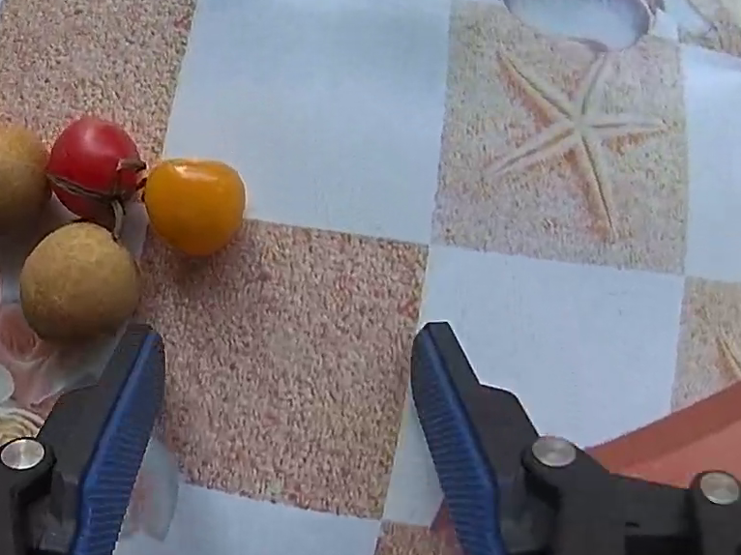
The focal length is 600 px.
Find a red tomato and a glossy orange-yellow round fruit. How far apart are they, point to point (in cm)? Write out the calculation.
Red tomato: pixel (93, 168), depth ≈ 12.6 cm
Glossy orange-yellow round fruit: pixel (194, 203), depth ≈ 12.2 cm
Offset in the image plane ≈ 2.5 cm
Depth offset = 12.6 - 12.2 = 0.4 cm
Total distance = sqrt(offset in the image plane^2 + depth offset^2) = sqrt(2.5^2 + 0.4^2) = 2.5 cm
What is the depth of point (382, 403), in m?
0.125
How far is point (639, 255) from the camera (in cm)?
12.4
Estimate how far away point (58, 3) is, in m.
0.160
